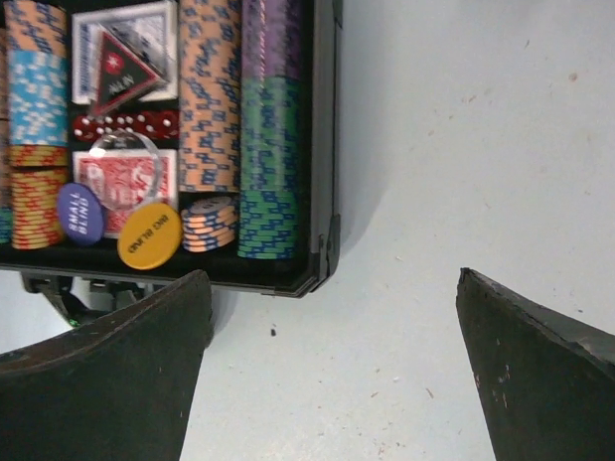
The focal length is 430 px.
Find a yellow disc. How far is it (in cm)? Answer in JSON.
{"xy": [150, 234], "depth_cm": 28.9}
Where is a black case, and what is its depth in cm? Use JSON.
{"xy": [218, 264], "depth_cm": 27.3}
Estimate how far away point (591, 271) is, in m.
0.248
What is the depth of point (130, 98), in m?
0.298
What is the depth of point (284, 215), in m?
0.257
